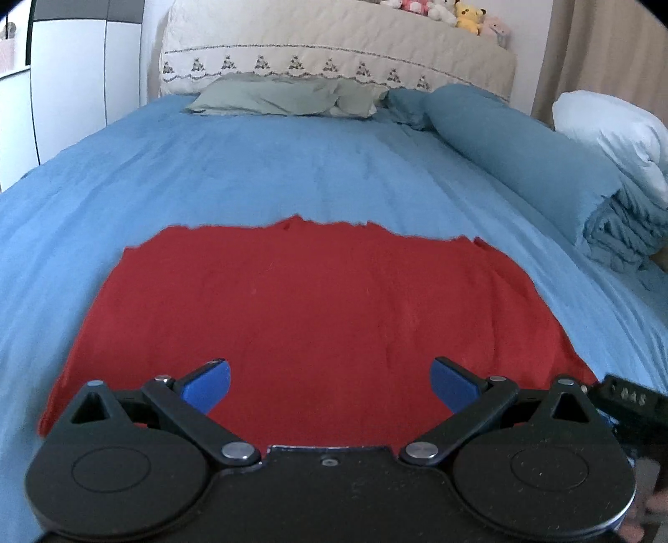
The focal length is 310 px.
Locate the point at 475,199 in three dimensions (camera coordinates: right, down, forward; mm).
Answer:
(269, -172, 527)

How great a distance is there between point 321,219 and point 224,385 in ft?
0.959

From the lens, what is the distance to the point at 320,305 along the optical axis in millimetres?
259

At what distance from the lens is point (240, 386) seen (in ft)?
0.626

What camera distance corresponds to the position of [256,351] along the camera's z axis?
21.4 centimetres

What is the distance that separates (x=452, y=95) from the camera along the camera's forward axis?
832mm

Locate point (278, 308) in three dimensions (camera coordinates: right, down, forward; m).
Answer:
(-0.044, 0.015, 0.249)

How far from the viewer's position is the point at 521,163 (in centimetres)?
54.3

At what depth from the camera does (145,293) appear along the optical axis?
237 millimetres

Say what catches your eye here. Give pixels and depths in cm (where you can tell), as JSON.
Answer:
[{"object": "white pillow", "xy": [614, 133]}, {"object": "cream quilted headboard", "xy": [334, 54], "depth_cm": 113.5}, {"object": "white wardrobe", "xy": [75, 62]}, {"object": "blue bed", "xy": [292, 166], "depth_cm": 52.3}, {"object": "rolled blue duvet", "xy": [521, 163], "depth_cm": 54.0}]

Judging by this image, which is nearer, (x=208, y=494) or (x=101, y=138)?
(x=208, y=494)

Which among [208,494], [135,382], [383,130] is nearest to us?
[208,494]

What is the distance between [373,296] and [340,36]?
143.5 centimetres

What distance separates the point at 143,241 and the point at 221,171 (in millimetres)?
230

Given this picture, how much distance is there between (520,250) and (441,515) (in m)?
0.461

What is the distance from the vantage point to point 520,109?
122.1cm

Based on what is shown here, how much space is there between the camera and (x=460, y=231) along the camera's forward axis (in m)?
0.418

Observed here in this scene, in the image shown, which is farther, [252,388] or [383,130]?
[383,130]
